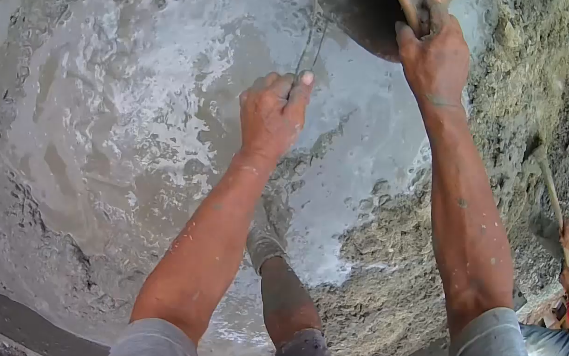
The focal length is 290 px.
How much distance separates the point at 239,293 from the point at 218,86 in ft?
1.750

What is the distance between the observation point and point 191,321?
0.832ft

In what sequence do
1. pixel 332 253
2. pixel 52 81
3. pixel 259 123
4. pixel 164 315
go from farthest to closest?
pixel 332 253 → pixel 52 81 → pixel 259 123 → pixel 164 315

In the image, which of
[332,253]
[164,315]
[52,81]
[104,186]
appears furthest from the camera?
[332,253]

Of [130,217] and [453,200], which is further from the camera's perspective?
[130,217]

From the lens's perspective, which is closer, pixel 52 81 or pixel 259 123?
pixel 259 123

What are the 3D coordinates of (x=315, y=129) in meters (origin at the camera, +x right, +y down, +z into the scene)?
(0.061, -0.096, 0.557)

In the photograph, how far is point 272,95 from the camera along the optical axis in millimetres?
327

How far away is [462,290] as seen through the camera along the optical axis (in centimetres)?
23.4

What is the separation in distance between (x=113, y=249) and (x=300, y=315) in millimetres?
482

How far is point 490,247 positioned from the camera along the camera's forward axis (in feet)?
0.711

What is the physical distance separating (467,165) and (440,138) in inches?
1.50

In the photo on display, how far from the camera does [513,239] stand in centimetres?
110.9

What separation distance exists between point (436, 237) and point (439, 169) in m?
0.072

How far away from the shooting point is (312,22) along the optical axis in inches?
17.82

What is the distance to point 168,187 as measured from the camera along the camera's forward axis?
56.0cm

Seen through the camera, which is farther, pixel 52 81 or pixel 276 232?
pixel 276 232

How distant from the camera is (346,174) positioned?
0.603m

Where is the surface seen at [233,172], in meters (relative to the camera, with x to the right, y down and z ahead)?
(-0.058, -0.007, 0.323)

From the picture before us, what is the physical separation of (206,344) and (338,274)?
0.477 m

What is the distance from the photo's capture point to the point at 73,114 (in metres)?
0.446

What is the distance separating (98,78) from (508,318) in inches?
26.84

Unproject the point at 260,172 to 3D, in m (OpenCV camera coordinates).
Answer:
(-0.027, -0.007, 0.321)
